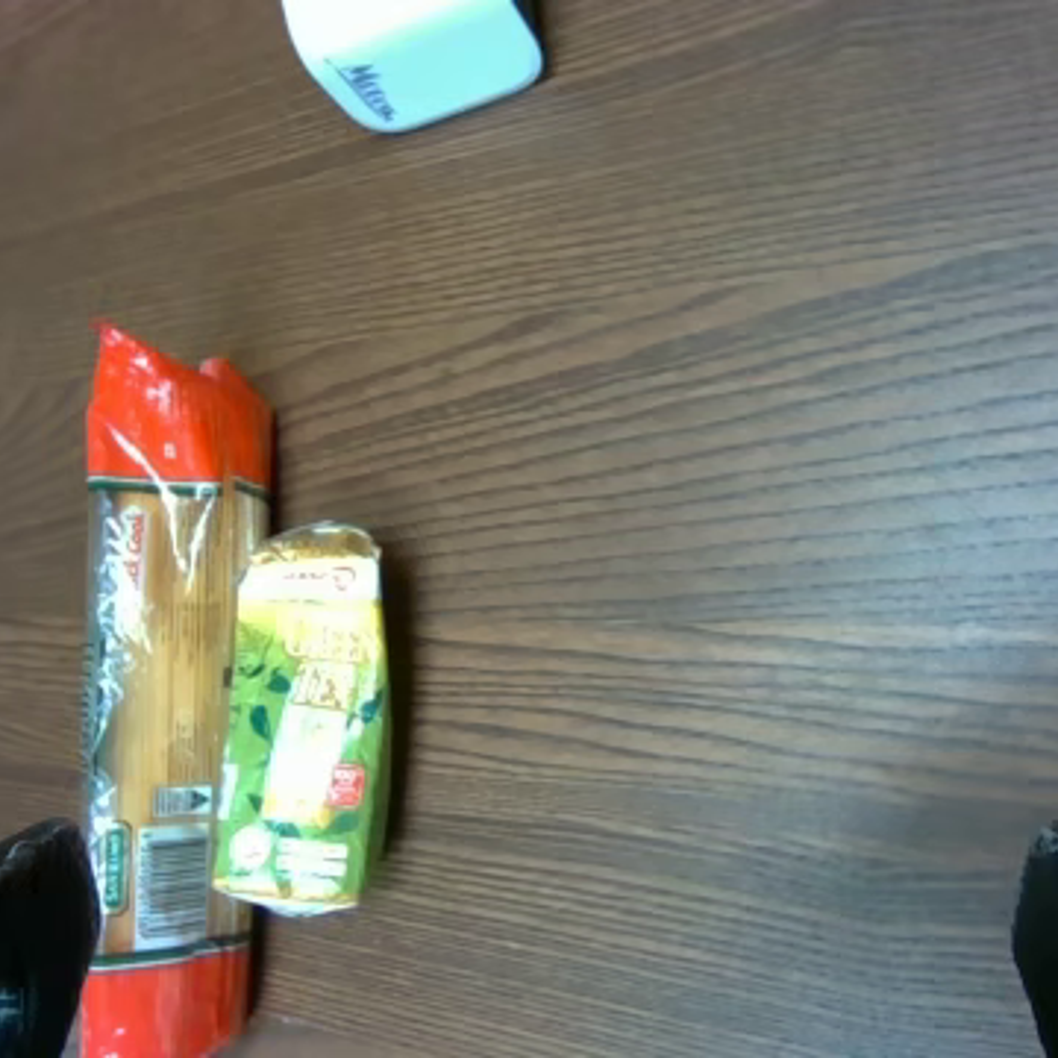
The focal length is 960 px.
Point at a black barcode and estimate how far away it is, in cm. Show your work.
Location: (168, 871)
Endpoints: (171, 827), (171, 944)
Apparent span = 944 - 827 = 117 px
Actual span ~ 4.2 cm
Depth = focal length * actual span / apparent span = 960 * 4.2 / 117 = 34.5 cm
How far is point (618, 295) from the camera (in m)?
0.36
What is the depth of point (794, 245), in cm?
33.1
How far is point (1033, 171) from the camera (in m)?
0.30
